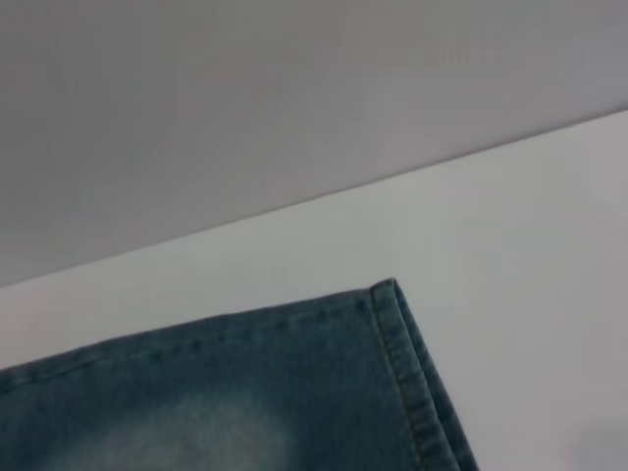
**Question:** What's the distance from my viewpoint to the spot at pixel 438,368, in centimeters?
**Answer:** 35.0

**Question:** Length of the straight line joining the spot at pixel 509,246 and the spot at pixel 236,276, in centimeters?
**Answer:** 19.6

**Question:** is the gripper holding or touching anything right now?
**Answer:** no gripper fingers are visible in this view, and nothing can be seen being held.

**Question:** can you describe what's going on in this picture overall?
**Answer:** a piece of blue denim with stitched edges and a faded patch lies on a plain white surface. behind it is a plain greyish wall or panel, meeting the surface along a slanted line. nothing else stands out in the view.

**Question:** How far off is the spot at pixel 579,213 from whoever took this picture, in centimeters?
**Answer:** 40.3

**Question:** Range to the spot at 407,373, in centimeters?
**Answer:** 34.7

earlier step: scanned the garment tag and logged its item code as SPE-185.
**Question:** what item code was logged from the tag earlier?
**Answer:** the item code logged from the tag was SPE-185.

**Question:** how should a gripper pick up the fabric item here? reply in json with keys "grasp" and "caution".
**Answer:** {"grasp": "pinch the stitched corner or edge and lift slowly", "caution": "it's soft and can fold or bunch up, so avoid dragging it"}

